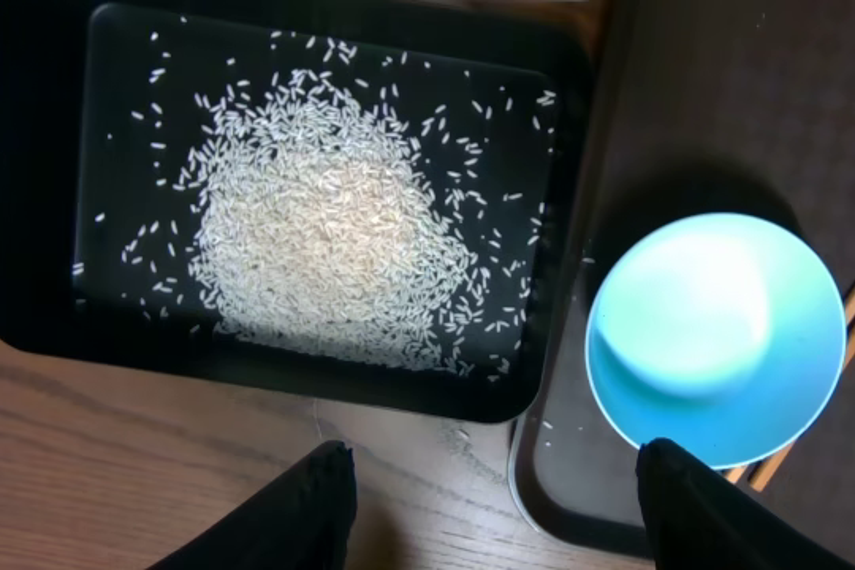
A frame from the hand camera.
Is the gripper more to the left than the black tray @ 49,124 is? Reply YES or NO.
NO
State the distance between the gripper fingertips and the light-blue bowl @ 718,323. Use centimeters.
about 22.1 centimetres
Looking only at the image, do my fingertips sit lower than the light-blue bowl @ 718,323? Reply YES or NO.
YES
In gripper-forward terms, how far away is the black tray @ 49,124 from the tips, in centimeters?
about 19.2 centimetres
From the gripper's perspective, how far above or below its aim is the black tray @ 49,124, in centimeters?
up 3.3 centimetres
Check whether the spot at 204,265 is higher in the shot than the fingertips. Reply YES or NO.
YES
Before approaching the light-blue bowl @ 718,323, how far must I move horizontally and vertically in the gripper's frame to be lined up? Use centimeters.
right 12.3 centimetres, down 6.9 centimetres
